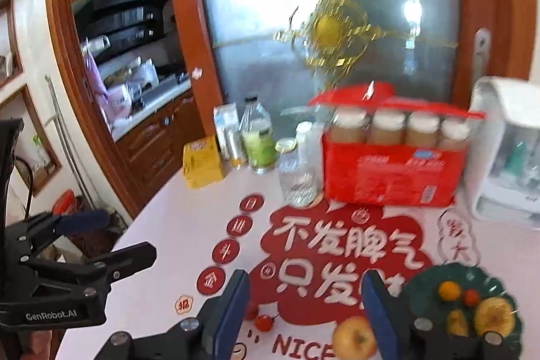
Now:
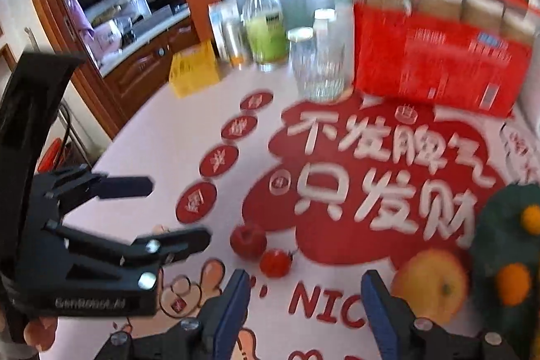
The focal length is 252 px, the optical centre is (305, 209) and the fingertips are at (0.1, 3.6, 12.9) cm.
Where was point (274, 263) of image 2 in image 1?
[263, 322]
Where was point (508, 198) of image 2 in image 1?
[429, 276]
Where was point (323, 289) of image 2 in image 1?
[293, 338]
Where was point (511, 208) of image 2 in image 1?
[431, 283]
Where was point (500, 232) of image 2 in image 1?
[419, 301]
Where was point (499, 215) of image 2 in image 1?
[420, 289]
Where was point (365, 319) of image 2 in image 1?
[319, 356]
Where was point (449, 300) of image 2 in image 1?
[364, 345]
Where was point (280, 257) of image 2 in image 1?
[267, 319]
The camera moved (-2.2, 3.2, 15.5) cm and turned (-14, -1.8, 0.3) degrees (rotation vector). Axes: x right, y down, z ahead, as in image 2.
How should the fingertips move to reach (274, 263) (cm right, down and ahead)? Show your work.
In image 1: (263, 322)
Lens distortion: small
With the camera's turn undone = (263, 322) rotated by (14, 1.8, -0.3) degrees = (274, 254)
Disparity in y = 254 - 263 = -9 px, too small to triangulate
Depth ~ 21.5 cm
Right of the camera = (x - centre x) * depth / focal length = (274 - 305) * 21.5 / 252 = -2.6 cm
Down from the camera = (y - centre y) * depth / focal length = (263 - 209) * 21.5 / 252 = 4.6 cm
Offset = (right, down, depth) - fingertips = (-2.6, 4.6, 21.5) - (0.1, 3.6, 12.9) = (-2.7, 1.0, 8.6) cm
Would the fingertips close on that exact spot? no
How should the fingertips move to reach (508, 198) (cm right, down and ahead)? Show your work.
In image 1: (429, 276)
Lens distortion: too large to triangulate
Depth ~ 21.8 cm
Right of the camera ~ 23.0 cm
Down from the camera ~ -1.2 cm
Offset = (right, down, depth) - fingertips = (23.0, -1.2, 21.8) - (0.1, 3.6, 12.9) = (22.9, -4.8, 8.9) cm
Would the fingertips close on that exact spot? no
